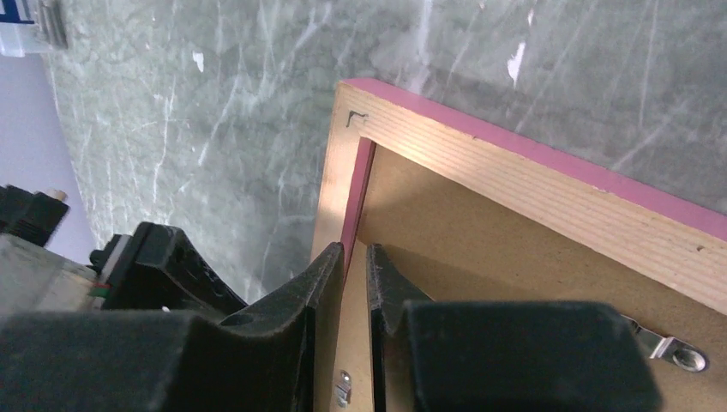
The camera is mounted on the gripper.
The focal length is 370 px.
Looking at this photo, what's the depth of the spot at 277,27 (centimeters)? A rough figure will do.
17 cm

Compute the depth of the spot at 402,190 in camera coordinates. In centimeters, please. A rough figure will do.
14 cm

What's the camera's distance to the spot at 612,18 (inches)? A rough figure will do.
4 in

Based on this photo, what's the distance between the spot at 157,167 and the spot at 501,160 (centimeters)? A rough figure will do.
28 cm

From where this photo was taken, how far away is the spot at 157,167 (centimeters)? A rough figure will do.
30 cm

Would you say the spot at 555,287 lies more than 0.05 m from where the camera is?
Yes

